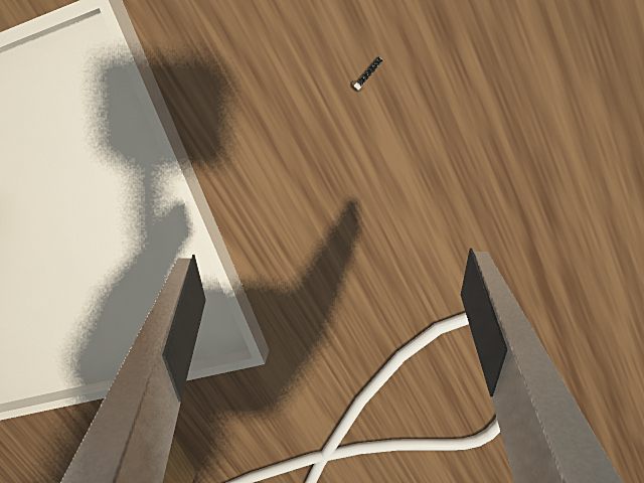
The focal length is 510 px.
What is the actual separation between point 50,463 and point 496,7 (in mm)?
372

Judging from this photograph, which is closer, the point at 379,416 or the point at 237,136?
the point at 237,136

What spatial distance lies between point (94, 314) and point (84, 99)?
0.118 meters

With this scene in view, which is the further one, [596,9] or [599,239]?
[599,239]

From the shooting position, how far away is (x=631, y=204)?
0.766ft

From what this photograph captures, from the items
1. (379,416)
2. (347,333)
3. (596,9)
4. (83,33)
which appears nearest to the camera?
(596,9)

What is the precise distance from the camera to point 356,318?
0.271 m

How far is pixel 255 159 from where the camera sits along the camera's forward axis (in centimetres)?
24.2

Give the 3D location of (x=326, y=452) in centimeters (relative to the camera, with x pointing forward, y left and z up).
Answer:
(30.3, -0.3, -12.5)

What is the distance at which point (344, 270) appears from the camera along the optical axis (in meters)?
0.261

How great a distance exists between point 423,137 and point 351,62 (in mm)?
46

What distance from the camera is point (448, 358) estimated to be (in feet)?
0.904

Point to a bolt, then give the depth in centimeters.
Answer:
[366,74], 21.9 centimeters

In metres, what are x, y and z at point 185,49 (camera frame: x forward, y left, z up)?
(0.226, 0.060, 0.085)

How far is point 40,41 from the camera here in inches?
8.96

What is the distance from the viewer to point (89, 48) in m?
0.227

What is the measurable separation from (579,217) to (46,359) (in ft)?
0.981

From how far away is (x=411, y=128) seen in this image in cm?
23.0
